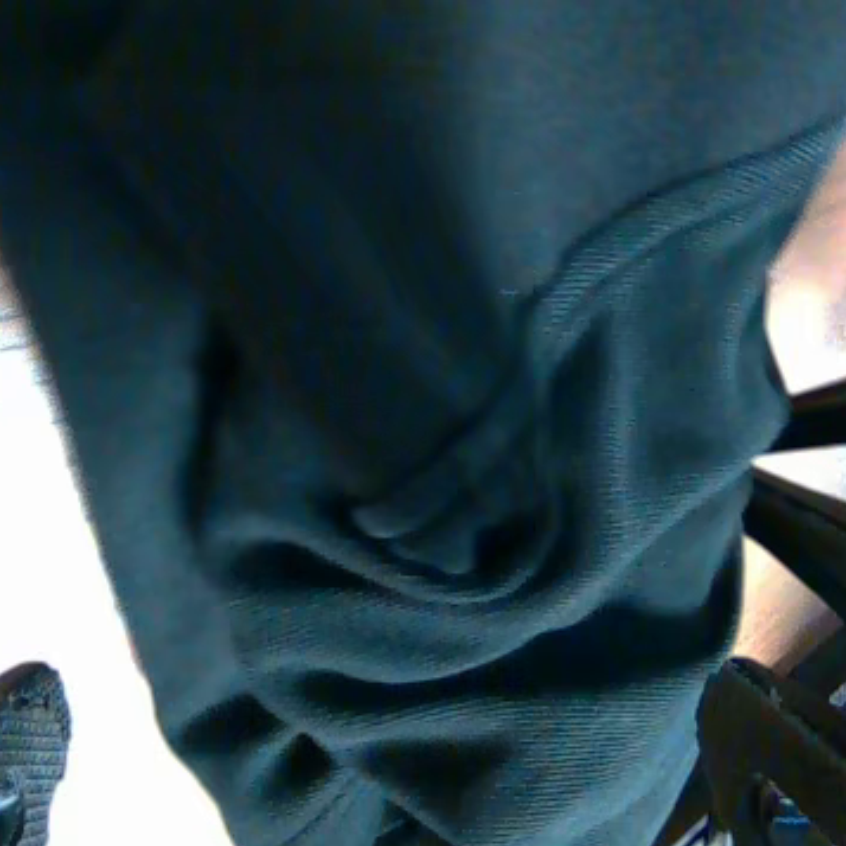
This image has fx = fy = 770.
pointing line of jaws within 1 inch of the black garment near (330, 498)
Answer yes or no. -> Yes.
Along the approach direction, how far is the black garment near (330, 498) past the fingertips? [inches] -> 1.4 inches.
